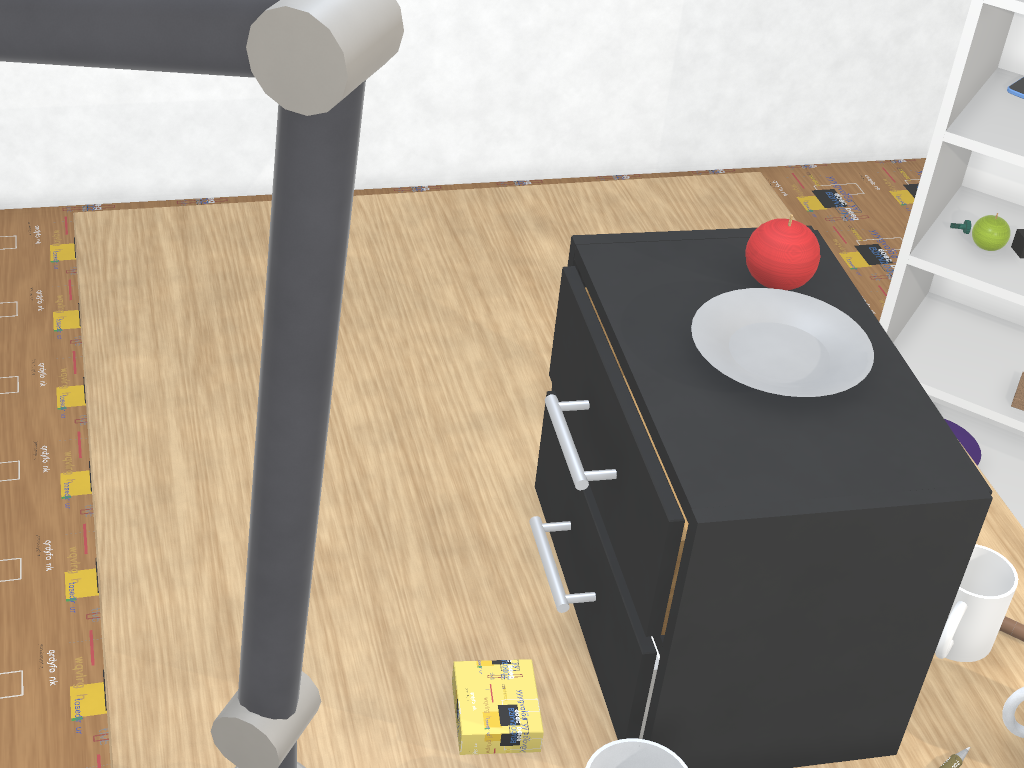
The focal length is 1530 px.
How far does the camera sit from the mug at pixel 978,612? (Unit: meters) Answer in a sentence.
The picture puts the mug at pixel 978,612 at a depth of 1.35 m.
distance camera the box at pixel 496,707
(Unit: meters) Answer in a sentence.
Looking through the camera, the box at pixel 496,707 is about 1.26 m away.
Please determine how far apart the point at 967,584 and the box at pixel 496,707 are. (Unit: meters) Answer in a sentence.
The segment joining the point at 967,584 and the box at pixel 496,707 has a length of 0.47 m.
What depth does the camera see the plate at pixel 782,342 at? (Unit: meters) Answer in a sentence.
The plate at pixel 782,342 has a depth from the camera of 1.24 m.
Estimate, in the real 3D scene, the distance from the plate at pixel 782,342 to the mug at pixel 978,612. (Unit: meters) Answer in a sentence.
The actual distance between the plate at pixel 782,342 and the mug at pixel 978,612 is close to 0.32 m.
